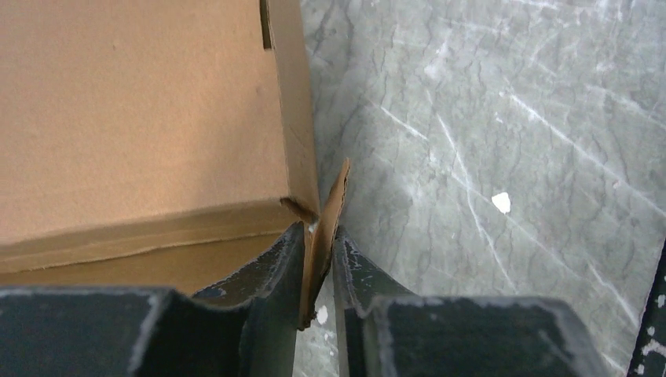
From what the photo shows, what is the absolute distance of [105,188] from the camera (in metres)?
0.132

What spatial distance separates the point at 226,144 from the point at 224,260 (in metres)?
0.074

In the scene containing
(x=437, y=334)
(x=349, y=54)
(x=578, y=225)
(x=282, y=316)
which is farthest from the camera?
(x=349, y=54)

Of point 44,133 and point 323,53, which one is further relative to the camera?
point 323,53

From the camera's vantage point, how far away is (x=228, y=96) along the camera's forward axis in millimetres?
133

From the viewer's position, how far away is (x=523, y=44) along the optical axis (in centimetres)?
18.6

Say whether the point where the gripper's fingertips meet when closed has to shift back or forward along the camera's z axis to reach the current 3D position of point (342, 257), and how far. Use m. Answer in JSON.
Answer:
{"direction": "back", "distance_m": 0.048}

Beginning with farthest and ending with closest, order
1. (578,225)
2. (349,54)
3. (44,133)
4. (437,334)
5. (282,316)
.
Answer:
(349,54), (578,225), (44,133), (282,316), (437,334)

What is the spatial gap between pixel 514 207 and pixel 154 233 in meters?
0.171

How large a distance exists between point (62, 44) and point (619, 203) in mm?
270

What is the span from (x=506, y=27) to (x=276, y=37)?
0.443 ft

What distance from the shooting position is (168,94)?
13.7 cm

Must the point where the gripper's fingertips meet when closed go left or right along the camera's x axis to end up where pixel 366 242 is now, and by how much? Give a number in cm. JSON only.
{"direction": "right", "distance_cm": 2.4}

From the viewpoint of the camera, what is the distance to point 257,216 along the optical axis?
0.142 m

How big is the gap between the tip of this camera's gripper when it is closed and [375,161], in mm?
56

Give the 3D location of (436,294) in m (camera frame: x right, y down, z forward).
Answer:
(0.051, 0.051, 0.165)

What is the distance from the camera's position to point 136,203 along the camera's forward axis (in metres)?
0.129

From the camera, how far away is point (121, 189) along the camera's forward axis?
0.131m

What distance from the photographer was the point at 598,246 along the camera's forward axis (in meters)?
0.160

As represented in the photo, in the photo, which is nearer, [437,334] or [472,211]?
[437,334]

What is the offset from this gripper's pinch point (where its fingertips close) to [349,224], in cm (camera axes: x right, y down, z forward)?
(1.5, 0.0, 2.8)

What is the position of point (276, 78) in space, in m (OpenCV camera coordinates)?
(-0.021, -0.043, 0.132)

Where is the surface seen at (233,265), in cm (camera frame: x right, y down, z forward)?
(-5.1, 3.9, 17.6)

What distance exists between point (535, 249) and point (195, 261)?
0.172 meters

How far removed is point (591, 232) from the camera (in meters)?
0.162

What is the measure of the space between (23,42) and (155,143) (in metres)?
0.086
